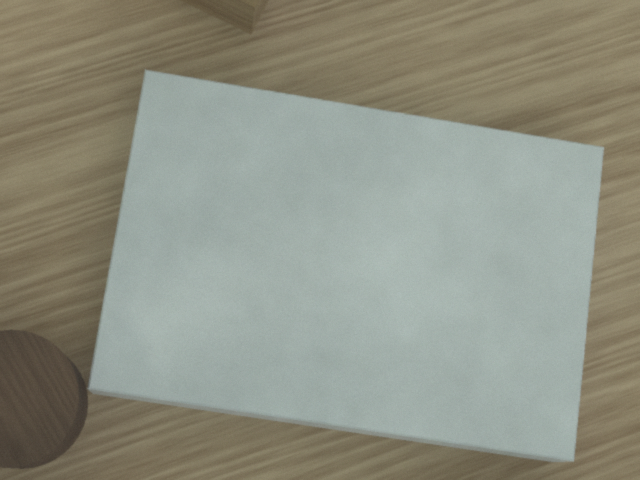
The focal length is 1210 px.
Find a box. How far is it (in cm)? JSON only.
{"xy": [351, 269], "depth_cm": 52.5}
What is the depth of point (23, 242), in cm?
54.4
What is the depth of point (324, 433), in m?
0.541
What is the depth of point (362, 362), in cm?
51.8
